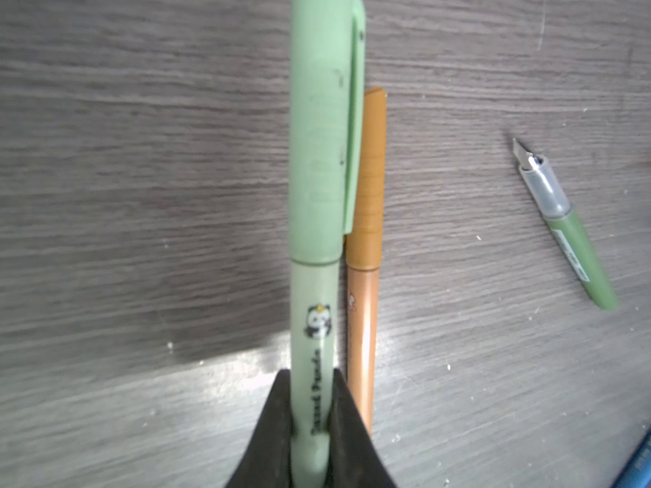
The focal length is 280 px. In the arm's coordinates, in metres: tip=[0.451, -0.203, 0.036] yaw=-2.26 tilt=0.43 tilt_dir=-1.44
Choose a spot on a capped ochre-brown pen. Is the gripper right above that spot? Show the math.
Capped ochre-brown pen: pixel (361, 336)
Spot straight below the gripper: (304, 389)
Error right in the image ≈ 0.026 m
Error up in the image ≈ 0.009 m
Image right, in the arm's axes = (cos(yaw), sin(yaw)) = (cos(-2.26), sin(-2.26)) = (-0.636, -0.772)
Image up, in the arm's axes = (-sin(yaw), cos(yaw)) = (0.772, -0.636)
Move = error right * image right + error up * image up = 0.026 * (-0.636, -0.772) + 0.009 * (0.772, -0.636) = (-0.010, -0.026) m
Goal = tip + move = (0.451, -0.203) + (-0.010, -0.026) = (0.441, -0.229) m
Length of the move = sqrt((-0.010)^2 + (-0.026)^2) = 0.028 m
Lined up (within 0.02 m)? 0.028 >= 0.02, so no
